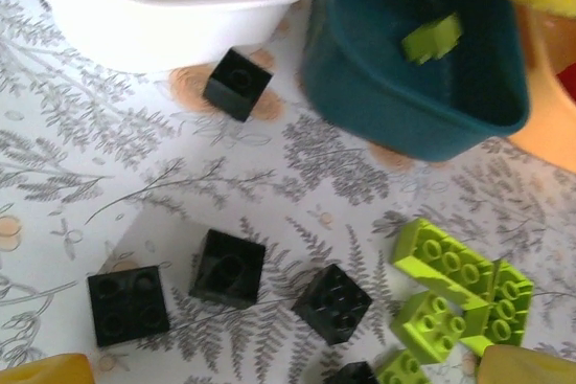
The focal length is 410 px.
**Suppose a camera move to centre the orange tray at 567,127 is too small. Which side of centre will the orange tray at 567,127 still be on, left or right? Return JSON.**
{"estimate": "right"}

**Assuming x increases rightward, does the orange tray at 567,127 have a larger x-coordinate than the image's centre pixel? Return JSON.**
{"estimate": "yes"}

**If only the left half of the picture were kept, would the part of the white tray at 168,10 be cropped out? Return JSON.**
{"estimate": "no"}

